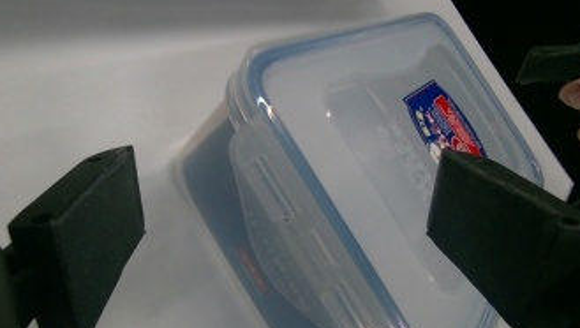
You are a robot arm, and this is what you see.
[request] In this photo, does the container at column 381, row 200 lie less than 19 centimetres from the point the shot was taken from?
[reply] Yes
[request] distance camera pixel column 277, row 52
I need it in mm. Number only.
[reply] 123
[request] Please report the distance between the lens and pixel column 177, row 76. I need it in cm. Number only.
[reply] 18.5
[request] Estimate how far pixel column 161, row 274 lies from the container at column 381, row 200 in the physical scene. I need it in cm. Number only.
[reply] 8.3
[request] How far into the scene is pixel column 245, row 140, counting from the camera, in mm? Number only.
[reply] 112
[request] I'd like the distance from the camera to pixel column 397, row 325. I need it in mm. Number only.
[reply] 106
